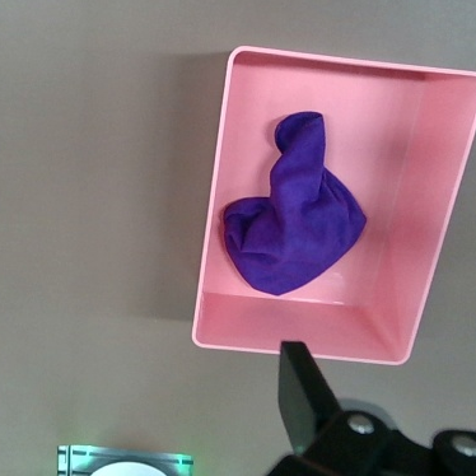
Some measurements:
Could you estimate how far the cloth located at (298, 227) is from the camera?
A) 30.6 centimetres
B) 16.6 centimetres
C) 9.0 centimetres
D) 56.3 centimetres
D
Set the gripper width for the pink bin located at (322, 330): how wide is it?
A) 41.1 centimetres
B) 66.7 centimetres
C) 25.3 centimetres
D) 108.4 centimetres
C
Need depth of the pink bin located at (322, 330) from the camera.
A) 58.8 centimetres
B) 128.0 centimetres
A
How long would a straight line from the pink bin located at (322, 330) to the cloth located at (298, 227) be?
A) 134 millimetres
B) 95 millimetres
A
